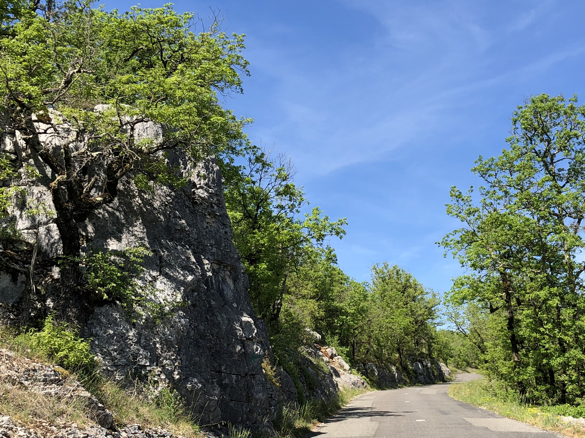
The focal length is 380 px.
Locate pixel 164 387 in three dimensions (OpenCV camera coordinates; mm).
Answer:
(-2826, 3706, 8469)

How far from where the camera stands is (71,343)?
23.3 feet

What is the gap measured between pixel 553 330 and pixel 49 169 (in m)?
19.3

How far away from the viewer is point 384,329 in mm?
45656

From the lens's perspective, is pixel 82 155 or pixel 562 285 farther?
pixel 562 285

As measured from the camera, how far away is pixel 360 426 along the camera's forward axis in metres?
13.0

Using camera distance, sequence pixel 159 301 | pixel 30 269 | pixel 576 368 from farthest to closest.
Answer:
pixel 576 368 > pixel 159 301 > pixel 30 269

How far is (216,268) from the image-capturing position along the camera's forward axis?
11.9 m

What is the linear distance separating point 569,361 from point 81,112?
1946cm

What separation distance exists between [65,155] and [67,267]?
242cm

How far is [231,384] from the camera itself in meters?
10.4

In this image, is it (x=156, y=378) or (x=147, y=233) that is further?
(x=147, y=233)

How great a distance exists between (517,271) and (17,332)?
1968 centimetres

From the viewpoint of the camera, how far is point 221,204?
13.3 meters

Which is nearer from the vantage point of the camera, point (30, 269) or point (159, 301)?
point (30, 269)

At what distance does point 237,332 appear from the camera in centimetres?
1123

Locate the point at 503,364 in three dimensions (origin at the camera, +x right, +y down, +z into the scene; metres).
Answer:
(10.62, 7.31, 19.34)

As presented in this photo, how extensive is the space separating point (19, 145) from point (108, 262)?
138 inches

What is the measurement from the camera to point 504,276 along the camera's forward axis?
62.7 feet

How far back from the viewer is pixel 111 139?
8.83 metres

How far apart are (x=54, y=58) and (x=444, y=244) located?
19.7m

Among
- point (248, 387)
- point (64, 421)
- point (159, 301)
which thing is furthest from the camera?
point (248, 387)

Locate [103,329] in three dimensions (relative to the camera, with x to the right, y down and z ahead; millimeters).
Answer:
(-4064, 2386, 8281)
